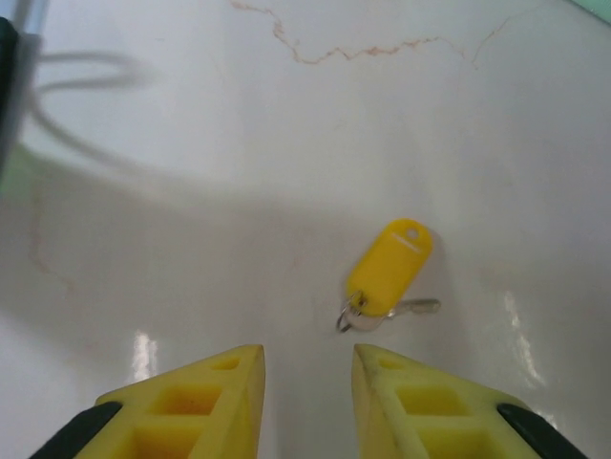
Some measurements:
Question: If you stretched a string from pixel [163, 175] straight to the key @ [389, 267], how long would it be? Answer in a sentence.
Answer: From pixel [163, 175] to the key @ [389, 267] it is 11.4 cm.

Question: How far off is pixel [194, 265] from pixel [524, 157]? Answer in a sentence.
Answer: The distance from pixel [524, 157] to pixel [194, 265] is 16.6 cm.

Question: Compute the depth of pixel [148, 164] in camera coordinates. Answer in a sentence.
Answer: The distance from the camera to pixel [148, 164] is 18.3 cm.

